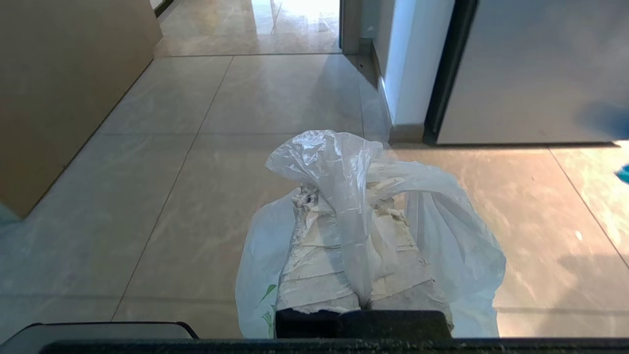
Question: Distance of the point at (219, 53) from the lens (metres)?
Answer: About 1.654m.

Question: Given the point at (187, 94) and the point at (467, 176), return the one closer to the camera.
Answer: The point at (467, 176).

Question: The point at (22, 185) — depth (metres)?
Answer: About 0.945m.

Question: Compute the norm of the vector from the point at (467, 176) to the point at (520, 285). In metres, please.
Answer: About 0.364m.

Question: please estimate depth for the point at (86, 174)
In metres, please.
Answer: About 1.078m.

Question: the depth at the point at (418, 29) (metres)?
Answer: About 0.862m.

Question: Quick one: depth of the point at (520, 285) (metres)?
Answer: About 0.764m.

